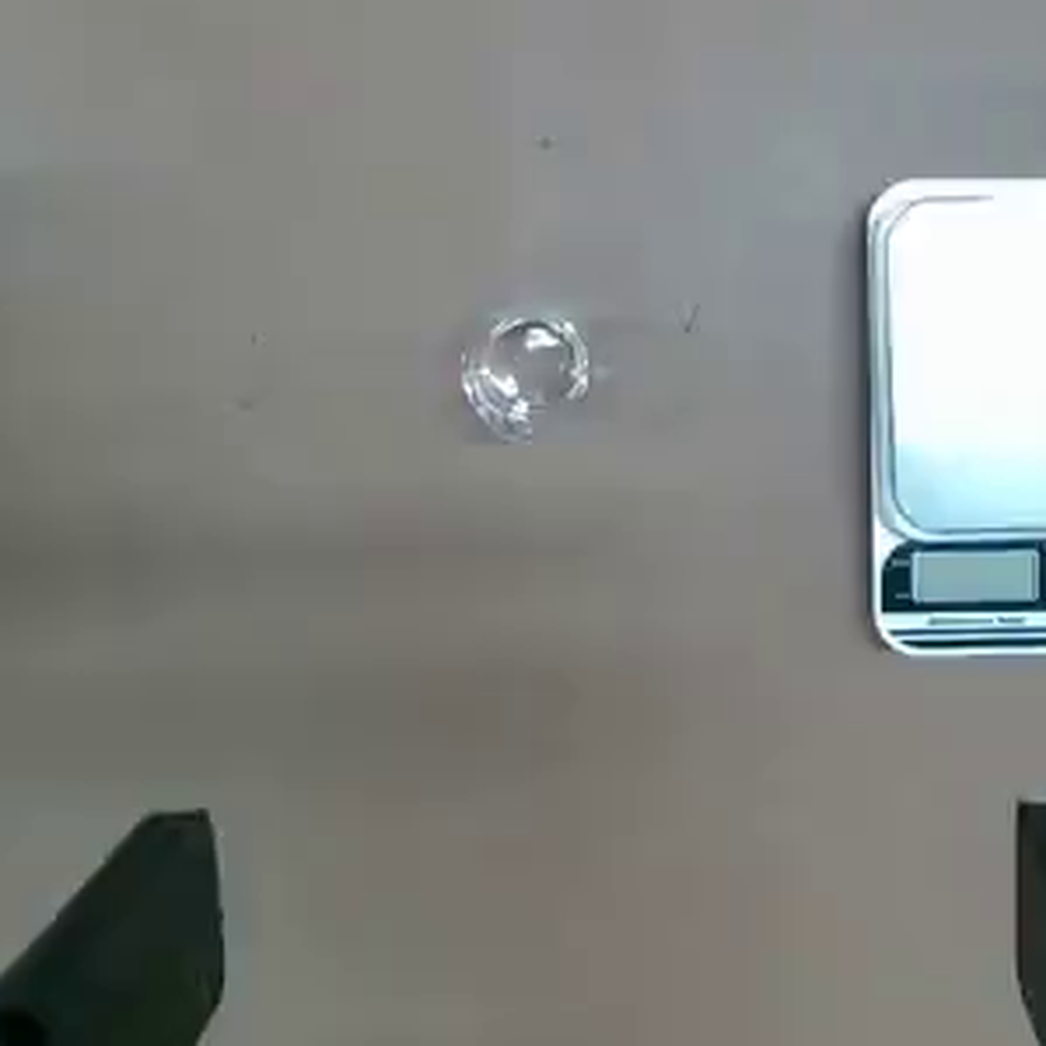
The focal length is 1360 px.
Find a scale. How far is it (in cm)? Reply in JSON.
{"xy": [1044, 481], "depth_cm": 56.9}
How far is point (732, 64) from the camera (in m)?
0.593
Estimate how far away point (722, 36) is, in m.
0.592
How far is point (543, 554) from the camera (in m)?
0.594
